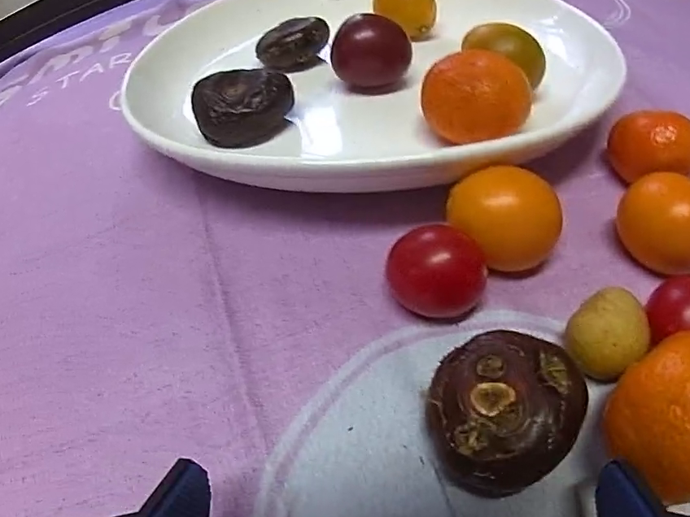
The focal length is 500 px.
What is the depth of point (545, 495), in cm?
12.5
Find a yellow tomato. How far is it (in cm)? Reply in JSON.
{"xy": [405, 6], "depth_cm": 24.3}
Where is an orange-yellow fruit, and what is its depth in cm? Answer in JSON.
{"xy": [504, 218], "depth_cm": 15.0}
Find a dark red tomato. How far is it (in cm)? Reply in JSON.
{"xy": [370, 51], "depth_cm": 20.4}
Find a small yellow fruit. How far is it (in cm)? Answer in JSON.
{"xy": [606, 333], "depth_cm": 13.2}
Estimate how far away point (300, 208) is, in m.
0.18
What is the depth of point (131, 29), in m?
0.32
